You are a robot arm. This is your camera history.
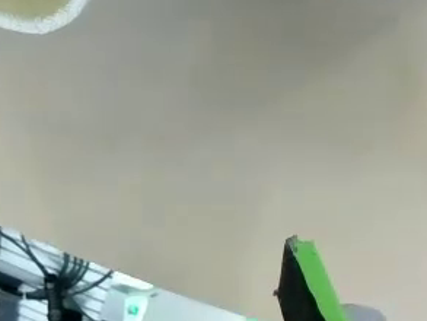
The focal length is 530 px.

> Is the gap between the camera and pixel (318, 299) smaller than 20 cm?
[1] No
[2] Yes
[2] Yes
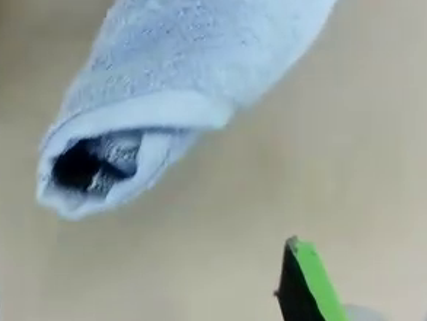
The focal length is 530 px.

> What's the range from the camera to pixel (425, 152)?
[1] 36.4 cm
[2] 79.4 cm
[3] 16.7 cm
[1] 36.4 cm
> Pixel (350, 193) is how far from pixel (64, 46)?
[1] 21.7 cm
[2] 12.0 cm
[1] 21.7 cm
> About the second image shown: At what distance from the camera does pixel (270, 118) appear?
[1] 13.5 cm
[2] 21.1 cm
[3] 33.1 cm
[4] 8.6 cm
[3] 33.1 cm
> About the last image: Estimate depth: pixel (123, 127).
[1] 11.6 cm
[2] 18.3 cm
[1] 11.6 cm
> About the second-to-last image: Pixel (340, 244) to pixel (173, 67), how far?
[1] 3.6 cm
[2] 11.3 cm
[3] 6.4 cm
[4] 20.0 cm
[4] 20.0 cm
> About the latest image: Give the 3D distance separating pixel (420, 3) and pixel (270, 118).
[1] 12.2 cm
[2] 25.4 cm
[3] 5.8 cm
[1] 12.2 cm
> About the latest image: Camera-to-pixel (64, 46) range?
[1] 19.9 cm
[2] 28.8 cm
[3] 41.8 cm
[2] 28.8 cm
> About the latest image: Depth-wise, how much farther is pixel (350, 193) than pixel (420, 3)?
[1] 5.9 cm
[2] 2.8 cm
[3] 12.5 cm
[1] 5.9 cm
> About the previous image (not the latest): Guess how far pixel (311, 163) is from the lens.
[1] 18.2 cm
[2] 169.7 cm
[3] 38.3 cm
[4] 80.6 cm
[3] 38.3 cm
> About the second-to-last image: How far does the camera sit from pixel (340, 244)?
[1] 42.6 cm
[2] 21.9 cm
[1] 42.6 cm
